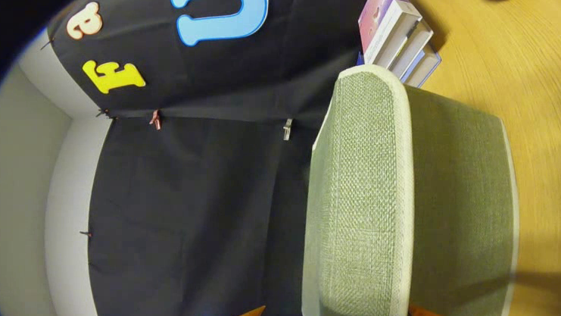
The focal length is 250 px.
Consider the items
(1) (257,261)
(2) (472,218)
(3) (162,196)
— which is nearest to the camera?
(2) (472,218)

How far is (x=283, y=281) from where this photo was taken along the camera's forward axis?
942mm

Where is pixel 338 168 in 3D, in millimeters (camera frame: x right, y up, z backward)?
(30, -6, -125)

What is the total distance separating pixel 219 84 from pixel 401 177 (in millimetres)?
1095

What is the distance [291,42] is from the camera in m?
0.798

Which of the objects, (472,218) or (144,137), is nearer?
(472,218)

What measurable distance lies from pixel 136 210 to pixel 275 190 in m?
0.764

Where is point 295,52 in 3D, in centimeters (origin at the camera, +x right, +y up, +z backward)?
(3.2, 45.0, -84.7)

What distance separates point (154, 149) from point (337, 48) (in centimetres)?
104.5

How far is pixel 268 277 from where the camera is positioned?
95.6 cm

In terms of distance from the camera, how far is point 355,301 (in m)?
0.096

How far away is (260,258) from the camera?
3.257 ft

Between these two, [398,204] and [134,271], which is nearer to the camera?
[398,204]

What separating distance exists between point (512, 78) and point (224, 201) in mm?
1111

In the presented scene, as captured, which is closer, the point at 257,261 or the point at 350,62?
the point at 350,62

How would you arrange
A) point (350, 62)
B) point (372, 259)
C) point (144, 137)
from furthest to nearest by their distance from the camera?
point (144, 137) → point (350, 62) → point (372, 259)

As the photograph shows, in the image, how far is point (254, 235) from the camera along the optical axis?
103.4 cm

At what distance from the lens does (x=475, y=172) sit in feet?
0.507

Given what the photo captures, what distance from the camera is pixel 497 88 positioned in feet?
0.621

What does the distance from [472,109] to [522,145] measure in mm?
64

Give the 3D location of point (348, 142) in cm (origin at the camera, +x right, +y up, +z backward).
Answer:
(3.5, 1.0, -12.6)

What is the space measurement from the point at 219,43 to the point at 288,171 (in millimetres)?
702

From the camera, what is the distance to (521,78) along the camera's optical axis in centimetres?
14.9
